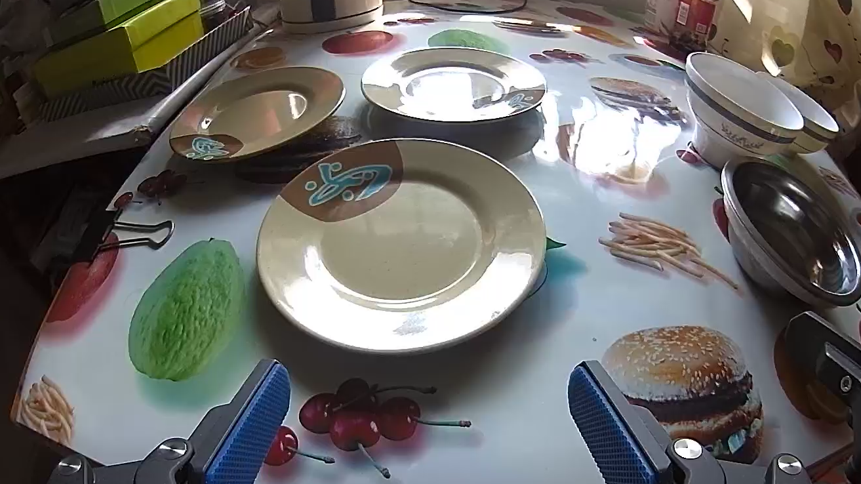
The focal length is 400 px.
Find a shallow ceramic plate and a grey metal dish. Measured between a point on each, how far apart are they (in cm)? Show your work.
Shallow ceramic plate: pixel (397, 244), depth ≈ 20.8 cm
Grey metal dish: pixel (757, 200), depth ≈ 21.2 cm
Offset across the image ≈ 25.2 cm
Depth offset = 21.2 - 20.8 = 0.4 cm
Total distance = √(offset across the image² + depth offset²) = √(25.2² + 0.4²) = 25.2 cm
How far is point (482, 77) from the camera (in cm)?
32.1
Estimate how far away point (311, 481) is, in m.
0.134
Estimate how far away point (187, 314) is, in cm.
18.5
